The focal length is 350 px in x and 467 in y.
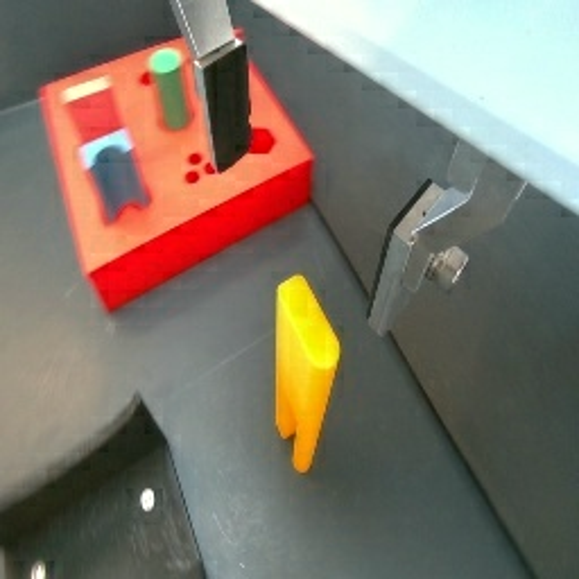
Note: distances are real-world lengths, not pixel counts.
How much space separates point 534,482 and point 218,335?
10.34 inches

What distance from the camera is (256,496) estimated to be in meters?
0.272

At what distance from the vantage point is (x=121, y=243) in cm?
30.9

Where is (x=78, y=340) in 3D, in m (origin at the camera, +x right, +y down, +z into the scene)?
(-0.189, 0.035, 0.323)

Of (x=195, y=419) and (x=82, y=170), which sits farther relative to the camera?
(x=82, y=170)

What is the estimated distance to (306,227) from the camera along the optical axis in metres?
0.388

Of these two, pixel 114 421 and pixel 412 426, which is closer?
pixel 114 421

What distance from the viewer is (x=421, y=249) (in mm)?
113

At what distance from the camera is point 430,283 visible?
1.001 ft

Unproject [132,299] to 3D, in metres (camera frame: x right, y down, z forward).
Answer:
(-0.147, 0.008, 0.343)

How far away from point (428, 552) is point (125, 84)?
46.1 centimetres

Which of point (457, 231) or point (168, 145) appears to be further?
point (168, 145)

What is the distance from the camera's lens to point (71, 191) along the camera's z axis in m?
0.334

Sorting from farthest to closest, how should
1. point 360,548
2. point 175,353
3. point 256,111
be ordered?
point 256,111, point 175,353, point 360,548

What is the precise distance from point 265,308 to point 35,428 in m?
0.209

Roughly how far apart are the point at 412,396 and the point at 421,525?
78mm

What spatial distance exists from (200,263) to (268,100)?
0.161 meters

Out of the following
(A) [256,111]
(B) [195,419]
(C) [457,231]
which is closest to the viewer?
(C) [457,231]

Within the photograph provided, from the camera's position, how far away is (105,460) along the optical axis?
24.3 centimetres

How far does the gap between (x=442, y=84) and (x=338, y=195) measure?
302 mm

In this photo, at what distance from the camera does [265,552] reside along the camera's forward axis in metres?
0.256

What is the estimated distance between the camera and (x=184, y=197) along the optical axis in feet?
1.093

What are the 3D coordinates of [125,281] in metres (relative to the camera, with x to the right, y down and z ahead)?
(-0.145, -0.005, 0.324)
